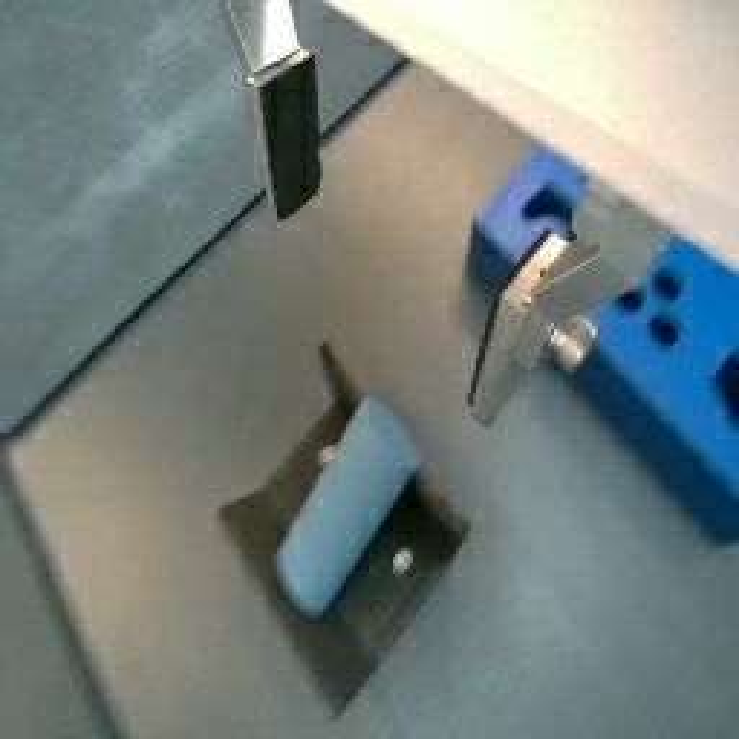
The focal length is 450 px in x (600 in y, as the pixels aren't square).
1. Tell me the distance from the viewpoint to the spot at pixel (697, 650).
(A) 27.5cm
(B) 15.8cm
(A)
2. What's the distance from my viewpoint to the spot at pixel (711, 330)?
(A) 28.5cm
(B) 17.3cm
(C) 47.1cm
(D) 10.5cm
(A)
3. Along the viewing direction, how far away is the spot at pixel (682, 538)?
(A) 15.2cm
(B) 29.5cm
(B)
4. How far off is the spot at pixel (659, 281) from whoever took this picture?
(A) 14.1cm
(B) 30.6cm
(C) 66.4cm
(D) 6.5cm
(B)
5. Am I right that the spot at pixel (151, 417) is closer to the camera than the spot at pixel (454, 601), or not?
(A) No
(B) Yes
(A)
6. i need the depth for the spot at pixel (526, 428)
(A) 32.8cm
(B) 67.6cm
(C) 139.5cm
(A)
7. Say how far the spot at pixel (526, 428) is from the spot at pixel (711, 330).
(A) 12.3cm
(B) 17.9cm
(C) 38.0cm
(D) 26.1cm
(A)
